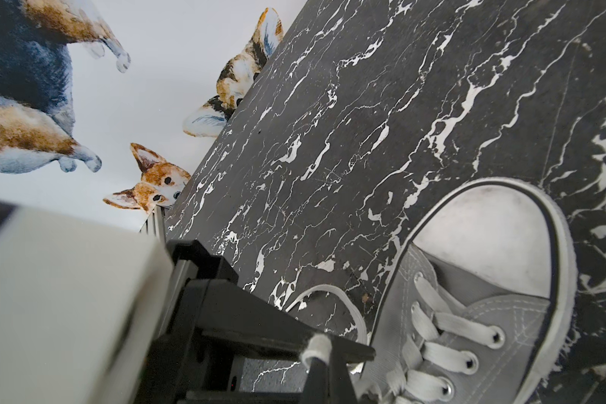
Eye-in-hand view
Do I correct left or right to get aligned with the sneaker?
Right

Would the sneaker remain out ahead of the end effector after it moves 8 cm forward? Write 1 for yes and 0 for no.
0

